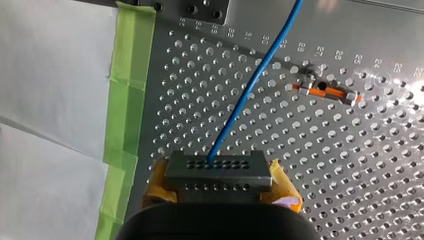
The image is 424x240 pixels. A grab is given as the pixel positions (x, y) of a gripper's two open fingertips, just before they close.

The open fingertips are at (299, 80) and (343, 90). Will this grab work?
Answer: No

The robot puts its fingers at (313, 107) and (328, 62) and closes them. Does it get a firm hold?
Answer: Yes

